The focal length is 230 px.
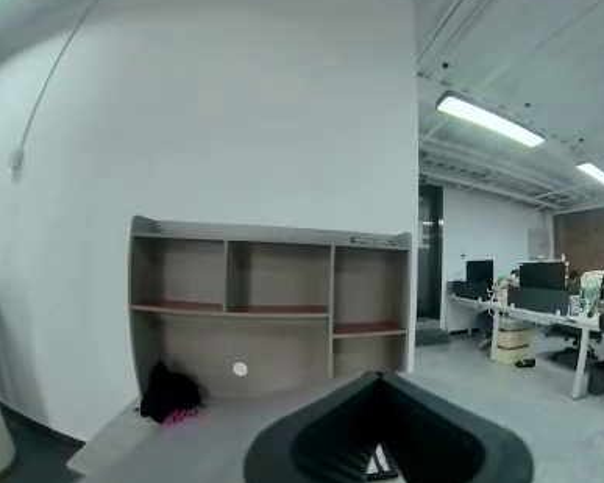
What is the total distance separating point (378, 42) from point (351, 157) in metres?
0.660

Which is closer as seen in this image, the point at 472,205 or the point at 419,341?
the point at 419,341

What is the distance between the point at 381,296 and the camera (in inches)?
31.53

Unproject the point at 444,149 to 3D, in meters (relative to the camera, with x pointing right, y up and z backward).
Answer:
(1.673, 1.188, -2.433)

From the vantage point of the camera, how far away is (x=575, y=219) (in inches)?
101.47

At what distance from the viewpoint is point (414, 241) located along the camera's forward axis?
786 millimetres

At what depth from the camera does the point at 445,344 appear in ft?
9.061

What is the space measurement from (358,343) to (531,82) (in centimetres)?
249.5

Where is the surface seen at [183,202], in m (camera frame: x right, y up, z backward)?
(-0.416, 0.135, -0.829)

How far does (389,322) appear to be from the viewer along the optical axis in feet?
2.523

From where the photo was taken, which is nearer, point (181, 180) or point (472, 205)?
point (181, 180)

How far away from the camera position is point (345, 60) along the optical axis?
89.4cm

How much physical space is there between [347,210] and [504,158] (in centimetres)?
312.6

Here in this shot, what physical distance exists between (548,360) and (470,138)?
3.011 meters

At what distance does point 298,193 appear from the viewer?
0.833 meters

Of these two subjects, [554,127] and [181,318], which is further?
[554,127]

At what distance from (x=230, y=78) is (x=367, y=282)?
0.961 metres

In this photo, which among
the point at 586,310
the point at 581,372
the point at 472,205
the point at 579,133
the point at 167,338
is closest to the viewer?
the point at 167,338

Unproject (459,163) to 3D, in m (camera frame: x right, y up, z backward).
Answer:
(2.240, 1.219, -2.851)

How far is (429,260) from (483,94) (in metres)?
2.429

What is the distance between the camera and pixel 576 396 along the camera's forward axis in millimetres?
838

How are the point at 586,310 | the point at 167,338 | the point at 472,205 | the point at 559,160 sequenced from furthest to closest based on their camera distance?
1. the point at 472,205
2. the point at 559,160
3. the point at 586,310
4. the point at 167,338

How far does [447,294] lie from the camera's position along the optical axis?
3.130 m
